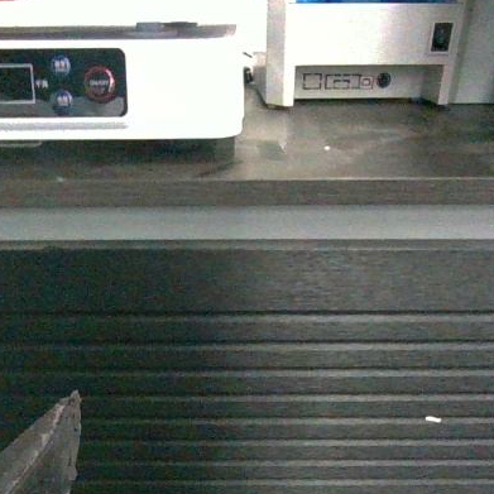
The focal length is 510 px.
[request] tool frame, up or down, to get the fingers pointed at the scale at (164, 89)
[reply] Up.
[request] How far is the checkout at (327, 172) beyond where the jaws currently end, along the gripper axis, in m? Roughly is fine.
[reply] 0.22 m.
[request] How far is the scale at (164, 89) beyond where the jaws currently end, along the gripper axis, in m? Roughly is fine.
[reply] 0.23 m.
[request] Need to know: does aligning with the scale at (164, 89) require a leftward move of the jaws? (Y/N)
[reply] Y.
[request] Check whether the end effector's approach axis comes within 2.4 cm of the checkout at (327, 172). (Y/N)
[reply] N.
